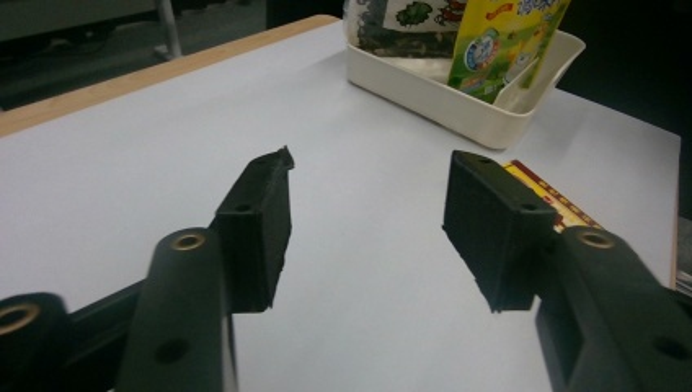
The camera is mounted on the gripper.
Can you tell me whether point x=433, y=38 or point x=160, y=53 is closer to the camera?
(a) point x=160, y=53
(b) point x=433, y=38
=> b
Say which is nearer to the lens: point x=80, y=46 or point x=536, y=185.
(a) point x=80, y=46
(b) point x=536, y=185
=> b
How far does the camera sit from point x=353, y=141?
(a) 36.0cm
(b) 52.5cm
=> a
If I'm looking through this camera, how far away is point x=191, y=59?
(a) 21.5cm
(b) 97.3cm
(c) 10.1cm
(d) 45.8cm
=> d
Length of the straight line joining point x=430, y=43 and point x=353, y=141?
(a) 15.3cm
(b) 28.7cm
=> a
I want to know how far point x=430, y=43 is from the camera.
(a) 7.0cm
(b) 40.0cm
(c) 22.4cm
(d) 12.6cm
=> b
